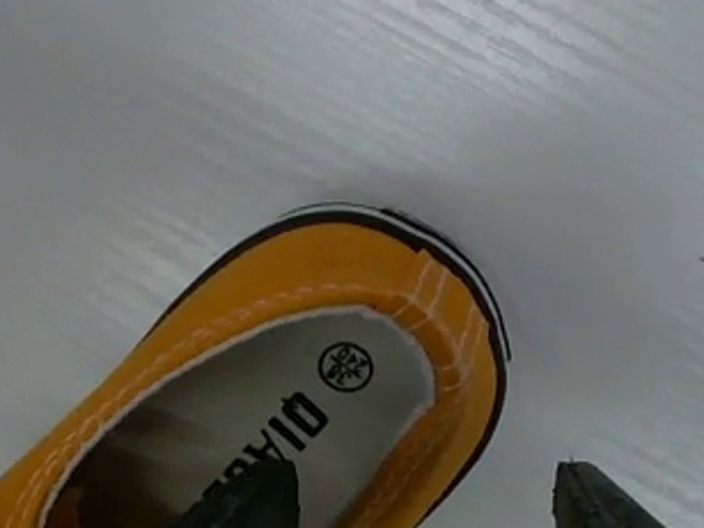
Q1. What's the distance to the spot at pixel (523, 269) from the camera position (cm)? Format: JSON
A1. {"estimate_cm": 19.3}

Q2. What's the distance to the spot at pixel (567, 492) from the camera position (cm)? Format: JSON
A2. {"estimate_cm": 12.5}

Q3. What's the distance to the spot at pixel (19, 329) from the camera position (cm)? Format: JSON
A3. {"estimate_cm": 21.5}

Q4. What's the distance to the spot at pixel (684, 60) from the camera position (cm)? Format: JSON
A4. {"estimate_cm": 18.2}

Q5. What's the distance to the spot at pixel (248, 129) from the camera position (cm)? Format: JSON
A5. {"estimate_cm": 20.0}

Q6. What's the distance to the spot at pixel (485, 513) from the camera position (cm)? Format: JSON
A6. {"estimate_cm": 20.2}

